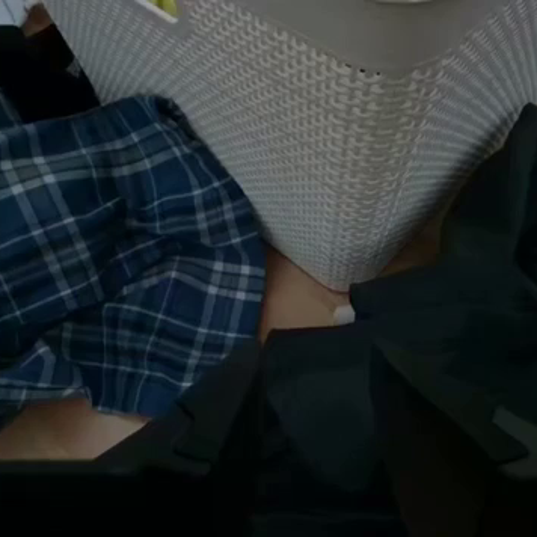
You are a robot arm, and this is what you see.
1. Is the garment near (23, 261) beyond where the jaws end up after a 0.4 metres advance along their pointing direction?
No.
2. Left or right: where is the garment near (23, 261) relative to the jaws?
Left.
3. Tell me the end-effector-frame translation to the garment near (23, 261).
0.149 metres to the left, 0.034 metres down, 0.162 metres forward.
